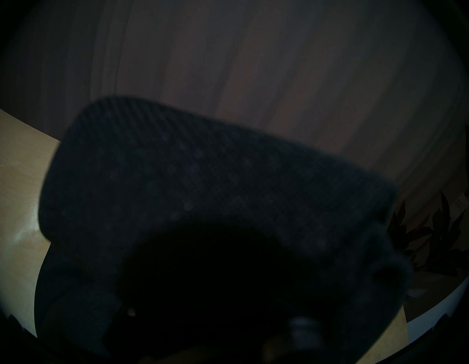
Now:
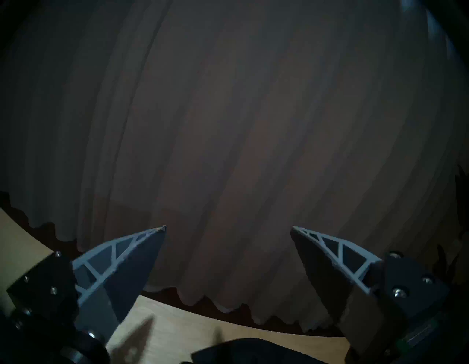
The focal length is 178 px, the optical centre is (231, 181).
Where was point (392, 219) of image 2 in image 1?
[393, 155]
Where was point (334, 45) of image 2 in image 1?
out of view
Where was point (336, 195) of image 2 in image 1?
[329, 118]
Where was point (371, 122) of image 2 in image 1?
[370, 41]
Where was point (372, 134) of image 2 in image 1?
[372, 55]
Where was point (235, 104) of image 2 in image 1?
[220, 18]
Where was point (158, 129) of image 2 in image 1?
[149, 51]
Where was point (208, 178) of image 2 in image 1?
[198, 98]
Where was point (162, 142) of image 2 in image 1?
[153, 63]
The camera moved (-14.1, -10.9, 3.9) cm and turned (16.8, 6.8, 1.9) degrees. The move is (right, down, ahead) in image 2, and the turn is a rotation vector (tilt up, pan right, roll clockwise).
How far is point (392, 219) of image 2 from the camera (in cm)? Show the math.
Match in image 1: (393, 155)
Lens distortion: too large to triangulate
Depth by eye: about 76.4 cm
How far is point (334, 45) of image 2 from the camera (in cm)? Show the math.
Match in image 1: out of view, so can't triangulate
Depth by eye: about 55.0 cm
